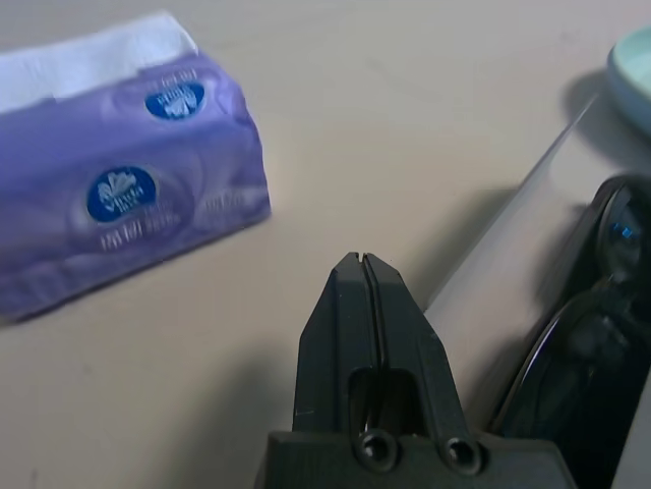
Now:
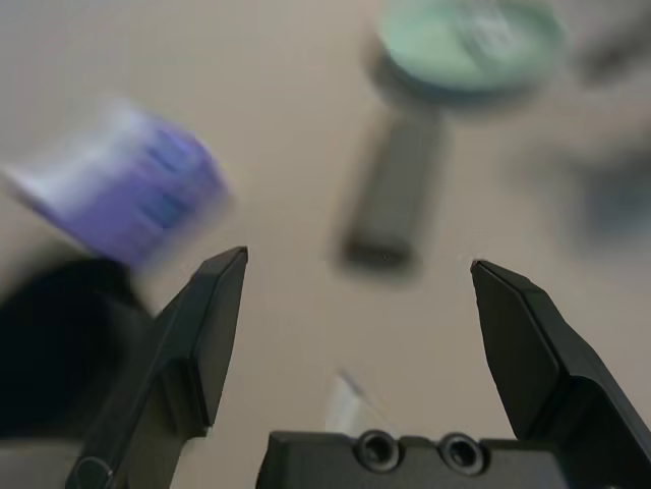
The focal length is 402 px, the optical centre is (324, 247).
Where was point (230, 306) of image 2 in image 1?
on the gripper
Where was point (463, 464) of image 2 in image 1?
on the gripper
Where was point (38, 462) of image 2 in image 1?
out of view
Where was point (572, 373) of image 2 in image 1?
on the gripper
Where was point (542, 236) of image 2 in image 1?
out of view
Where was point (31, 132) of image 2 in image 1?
hidden
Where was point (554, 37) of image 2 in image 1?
out of view
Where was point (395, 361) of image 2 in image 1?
out of view
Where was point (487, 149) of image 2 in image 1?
out of view
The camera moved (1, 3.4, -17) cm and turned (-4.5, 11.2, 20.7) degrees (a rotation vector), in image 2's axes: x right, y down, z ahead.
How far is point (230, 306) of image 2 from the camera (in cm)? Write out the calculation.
Match in image 1: it moves with the camera, so can't triangulate
Depth: about 10.7 cm
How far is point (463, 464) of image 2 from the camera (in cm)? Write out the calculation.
Match in image 1: it moves with the camera, so can't triangulate
Depth: about 5.9 cm
